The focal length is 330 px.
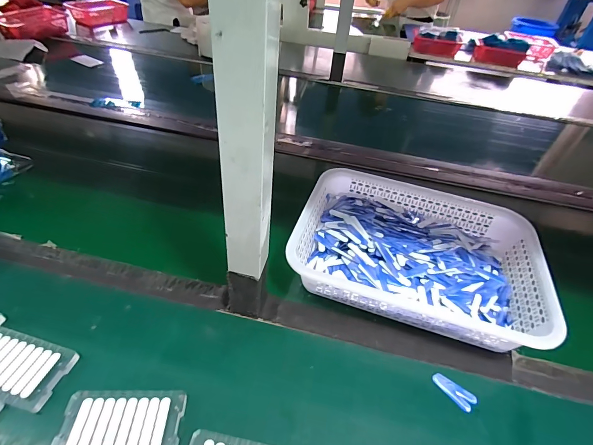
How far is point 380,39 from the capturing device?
147.2 centimetres

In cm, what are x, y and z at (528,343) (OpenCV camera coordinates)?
(28.4, 14.9, 40.8)

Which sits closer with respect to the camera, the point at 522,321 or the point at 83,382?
the point at 83,382

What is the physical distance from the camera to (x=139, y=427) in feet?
1.153

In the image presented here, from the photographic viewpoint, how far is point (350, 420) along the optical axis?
0.384 metres

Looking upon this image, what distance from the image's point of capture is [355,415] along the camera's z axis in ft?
1.274

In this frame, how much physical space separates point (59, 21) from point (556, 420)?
1840 millimetres

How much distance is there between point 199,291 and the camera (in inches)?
19.36

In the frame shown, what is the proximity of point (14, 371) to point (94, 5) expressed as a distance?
1.631m

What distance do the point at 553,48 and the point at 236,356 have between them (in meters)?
1.992

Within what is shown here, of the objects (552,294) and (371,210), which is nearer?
(552,294)

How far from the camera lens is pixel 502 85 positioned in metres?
1.547

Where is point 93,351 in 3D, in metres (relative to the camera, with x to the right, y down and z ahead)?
(-0.254, 0.162, 0.417)

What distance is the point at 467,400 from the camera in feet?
1.343

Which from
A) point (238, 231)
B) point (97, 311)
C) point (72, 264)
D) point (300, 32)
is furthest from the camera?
point (300, 32)

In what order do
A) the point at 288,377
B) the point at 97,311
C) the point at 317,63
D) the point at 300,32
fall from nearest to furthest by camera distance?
the point at 288,377 → the point at 97,311 → the point at 300,32 → the point at 317,63

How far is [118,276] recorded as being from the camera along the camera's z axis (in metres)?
0.498

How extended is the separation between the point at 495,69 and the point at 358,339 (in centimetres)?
160.1

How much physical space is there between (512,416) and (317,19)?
215.5cm

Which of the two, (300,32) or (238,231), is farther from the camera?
(300,32)

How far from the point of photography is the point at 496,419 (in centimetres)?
39.7

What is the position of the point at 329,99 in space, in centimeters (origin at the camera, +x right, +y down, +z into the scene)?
(11.9, -43.5, 117.8)

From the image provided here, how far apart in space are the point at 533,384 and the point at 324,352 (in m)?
0.274
